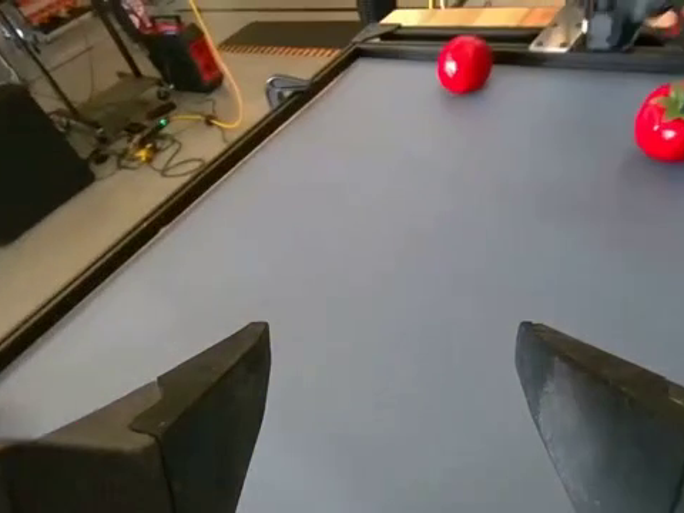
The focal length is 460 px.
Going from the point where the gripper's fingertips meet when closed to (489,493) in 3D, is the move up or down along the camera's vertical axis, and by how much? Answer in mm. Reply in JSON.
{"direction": "down", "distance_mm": 126}

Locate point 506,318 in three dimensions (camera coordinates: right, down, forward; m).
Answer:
(0.129, 0.049, 0.359)

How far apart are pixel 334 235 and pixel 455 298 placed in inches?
5.95

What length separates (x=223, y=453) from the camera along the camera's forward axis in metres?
0.08

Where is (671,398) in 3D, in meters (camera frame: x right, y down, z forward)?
(0.049, 0.021, 0.066)

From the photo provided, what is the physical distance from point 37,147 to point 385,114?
2513 mm

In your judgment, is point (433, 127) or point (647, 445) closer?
point (647, 445)

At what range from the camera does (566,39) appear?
0.59 metres

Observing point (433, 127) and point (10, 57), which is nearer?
point (433, 127)

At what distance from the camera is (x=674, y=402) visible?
0.07 metres

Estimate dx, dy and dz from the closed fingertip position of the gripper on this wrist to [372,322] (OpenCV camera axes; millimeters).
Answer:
(13, 36, 283)

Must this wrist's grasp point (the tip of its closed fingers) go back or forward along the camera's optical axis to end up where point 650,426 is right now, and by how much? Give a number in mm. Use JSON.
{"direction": "back", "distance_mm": 46}

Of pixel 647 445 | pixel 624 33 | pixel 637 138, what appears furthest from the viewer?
pixel 624 33

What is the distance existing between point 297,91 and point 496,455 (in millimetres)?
574

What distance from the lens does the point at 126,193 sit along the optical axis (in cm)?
251.3

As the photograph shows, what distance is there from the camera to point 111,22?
10.528 ft

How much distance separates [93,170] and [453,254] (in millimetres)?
2913

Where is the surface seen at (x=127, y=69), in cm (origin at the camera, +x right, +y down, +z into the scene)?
(-162.5, -142.2, 353.3)

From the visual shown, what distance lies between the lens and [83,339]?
47.7cm

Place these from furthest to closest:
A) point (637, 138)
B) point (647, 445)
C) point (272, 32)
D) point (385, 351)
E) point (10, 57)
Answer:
point (272, 32)
point (10, 57)
point (637, 138)
point (385, 351)
point (647, 445)

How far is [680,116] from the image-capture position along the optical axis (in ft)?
1.25

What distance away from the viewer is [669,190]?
399 mm

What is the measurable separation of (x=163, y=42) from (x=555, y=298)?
3.34m

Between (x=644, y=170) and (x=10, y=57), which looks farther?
(x=10, y=57)

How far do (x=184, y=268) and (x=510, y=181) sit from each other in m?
0.36

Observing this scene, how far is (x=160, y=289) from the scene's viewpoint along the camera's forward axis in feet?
1.64

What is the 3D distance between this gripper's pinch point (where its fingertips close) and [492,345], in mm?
263
